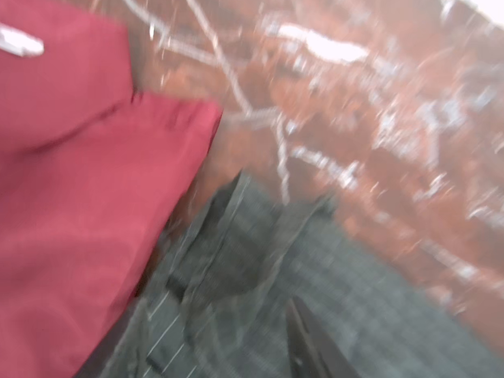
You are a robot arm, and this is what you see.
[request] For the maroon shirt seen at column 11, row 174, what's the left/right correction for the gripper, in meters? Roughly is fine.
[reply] 0.11 m left.
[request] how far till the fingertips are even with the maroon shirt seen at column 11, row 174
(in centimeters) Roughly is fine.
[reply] About 7 cm.
